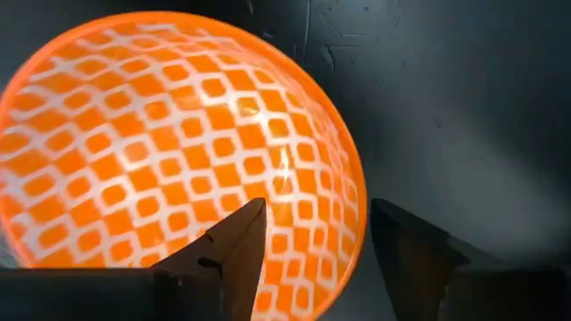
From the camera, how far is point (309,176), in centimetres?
about 12.6 centimetres
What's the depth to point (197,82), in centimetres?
about 12.2 centimetres
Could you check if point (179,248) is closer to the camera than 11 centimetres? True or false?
false
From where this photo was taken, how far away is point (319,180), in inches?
about 4.8 inches
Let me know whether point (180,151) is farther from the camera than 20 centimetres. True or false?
false
